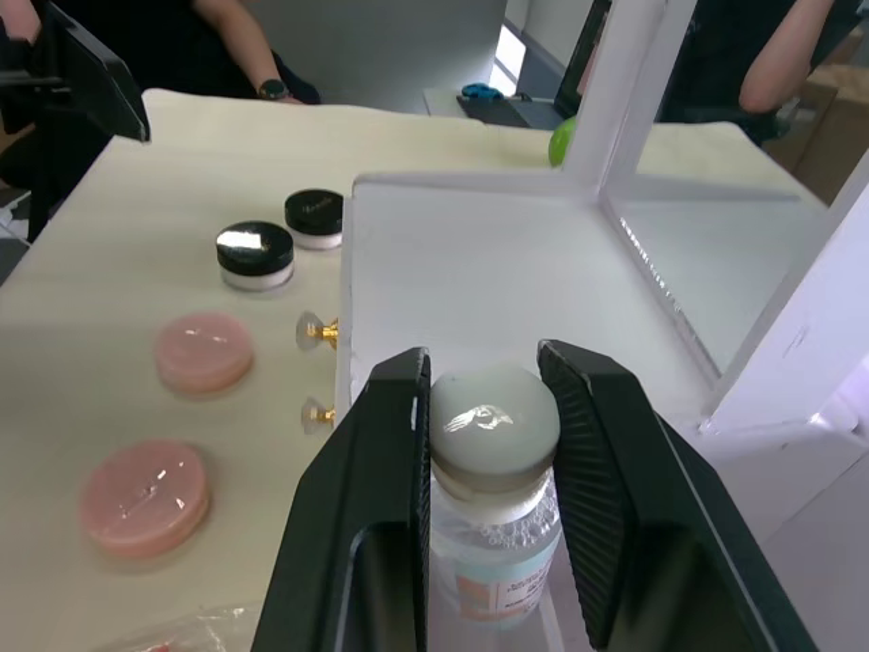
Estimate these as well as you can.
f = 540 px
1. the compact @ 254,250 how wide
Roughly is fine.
Around 0.05 m
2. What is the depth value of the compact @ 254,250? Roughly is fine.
Around 0.37 m
